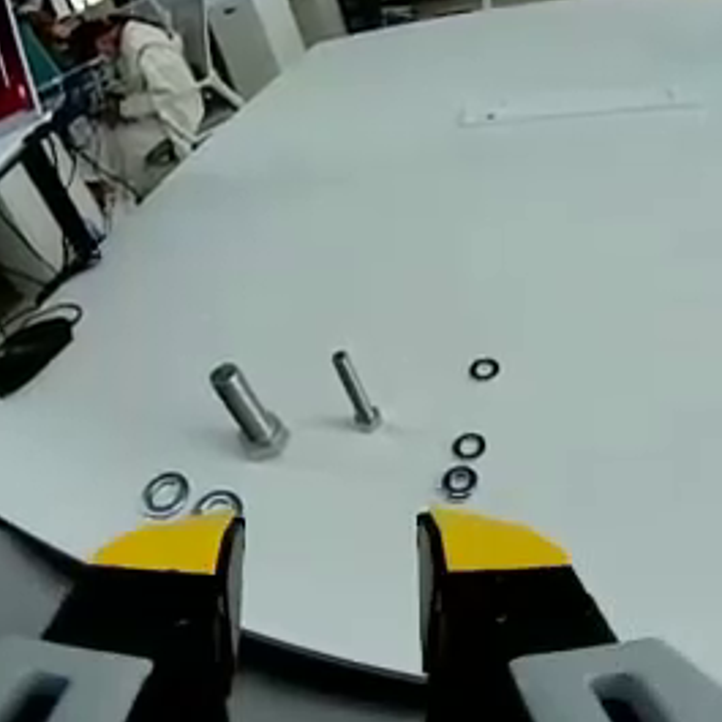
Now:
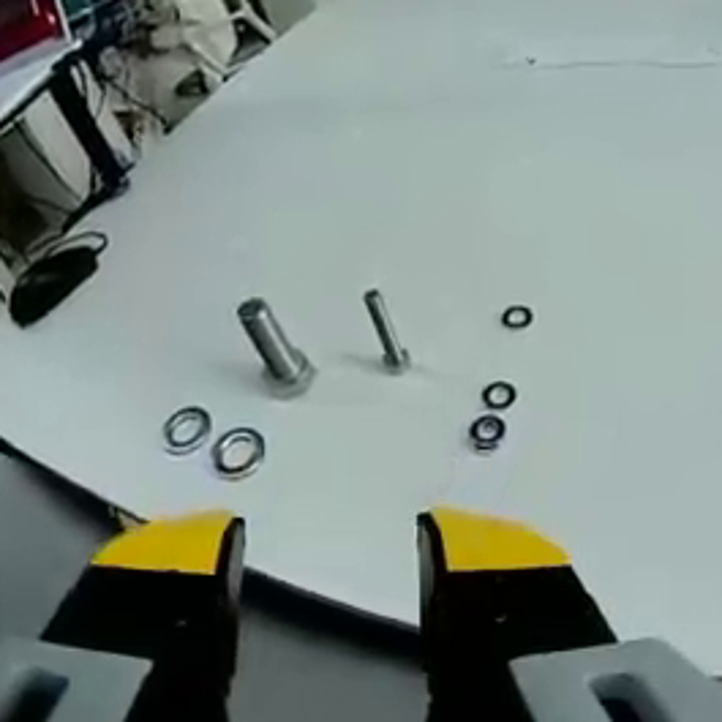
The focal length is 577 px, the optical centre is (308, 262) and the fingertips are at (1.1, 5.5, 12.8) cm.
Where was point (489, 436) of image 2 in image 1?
[461, 486]
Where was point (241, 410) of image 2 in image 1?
[218, 473]
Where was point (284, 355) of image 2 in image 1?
[258, 418]
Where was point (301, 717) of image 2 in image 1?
out of view
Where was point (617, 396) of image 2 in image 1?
[586, 436]
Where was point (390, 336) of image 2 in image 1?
[360, 395]
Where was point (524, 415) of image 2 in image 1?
[494, 463]
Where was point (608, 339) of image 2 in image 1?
[575, 381]
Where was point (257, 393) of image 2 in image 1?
[233, 456]
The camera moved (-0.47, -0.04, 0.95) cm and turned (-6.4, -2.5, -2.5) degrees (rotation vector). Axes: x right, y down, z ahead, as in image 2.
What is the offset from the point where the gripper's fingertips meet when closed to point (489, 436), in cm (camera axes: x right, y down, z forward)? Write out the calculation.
Match in image 1: (461, 486)
Lens distortion: significant, but it mostly cancels in the depth
Corrected for the turn = (461, 486) rotated by (6.4, 2.5, 2.5) degrees = (474, 424)
Disparity in x = 474 - 489 = -15 px
Pixels from centre = 474 - 308 = 166 px
Depth = (focal length * move right - pixels from centre * move ahead) / disparity = (577 * (-0.47) - 166 * 0.95) / (-15) = (-271.19 - 157.7) / (-15) = -428.89 / (-15) = 28.6 cm
Right of the camera ≈ 9.6 cm
Down from the camera ≈ 9.2 cm
From the fingertips = (right, down, depth) - fingertips = (9.6, 9.2, 28.6) - (1.1, 5.5, 12.8) = (8.5, 3.7, 15.8) cm
Would the fingertips close on that exact spot? no
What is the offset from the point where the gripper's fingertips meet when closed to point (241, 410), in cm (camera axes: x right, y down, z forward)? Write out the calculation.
Match in image 1: (218, 473)
Lens distortion: too large to triangulate
Depth by eye ≈ 36.4 cm
Right of the camera ≈ -4.4 cm
Down from the camera ≈ 9.6 cm
From the fingertips = (right, down, depth) - fingertips = (-4.4, 9.6, 36.4) - (1.1, 5.5, 12.8) = (-5.5, 4.1, 23.6) cm
Would the fingertips close on that exact spot? no
